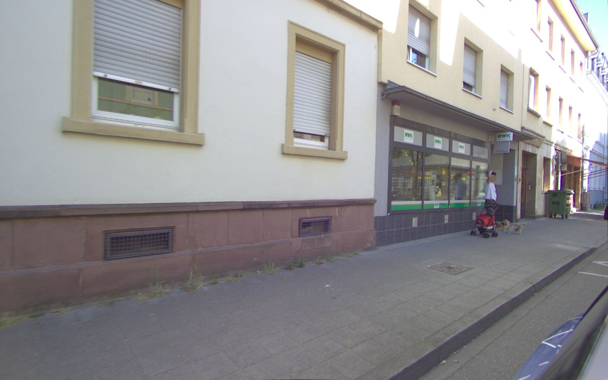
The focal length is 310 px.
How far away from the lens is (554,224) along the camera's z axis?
1204 cm

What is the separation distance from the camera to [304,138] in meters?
5.76

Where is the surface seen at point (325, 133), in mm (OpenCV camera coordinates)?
(485, -971, 5955)

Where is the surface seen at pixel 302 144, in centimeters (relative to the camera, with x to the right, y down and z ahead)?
(5, -73, 573)

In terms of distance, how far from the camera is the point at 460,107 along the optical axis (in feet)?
29.4

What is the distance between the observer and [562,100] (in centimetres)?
1749

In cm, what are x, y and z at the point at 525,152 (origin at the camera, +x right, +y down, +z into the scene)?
(1027, -148, 1429)

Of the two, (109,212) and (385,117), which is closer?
(109,212)

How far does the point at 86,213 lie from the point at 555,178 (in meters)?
19.8

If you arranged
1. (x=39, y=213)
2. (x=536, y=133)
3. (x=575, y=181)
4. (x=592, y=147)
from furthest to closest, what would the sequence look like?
(x=592, y=147) → (x=575, y=181) → (x=536, y=133) → (x=39, y=213)

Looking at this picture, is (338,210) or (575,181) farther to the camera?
(575,181)

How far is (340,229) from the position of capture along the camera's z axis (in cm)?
599

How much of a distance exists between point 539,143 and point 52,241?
56.6 ft

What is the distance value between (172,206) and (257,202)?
4.16 feet

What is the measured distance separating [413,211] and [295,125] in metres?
3.95

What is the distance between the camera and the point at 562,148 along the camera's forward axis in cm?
1729

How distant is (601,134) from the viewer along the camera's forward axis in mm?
24505

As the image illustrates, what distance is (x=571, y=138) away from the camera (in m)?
18.2

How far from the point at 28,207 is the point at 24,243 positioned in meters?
0.34

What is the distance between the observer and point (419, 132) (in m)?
7.84

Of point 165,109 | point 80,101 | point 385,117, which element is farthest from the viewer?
point 385,117

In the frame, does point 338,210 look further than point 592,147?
No

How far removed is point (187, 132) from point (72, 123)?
1.25 metres
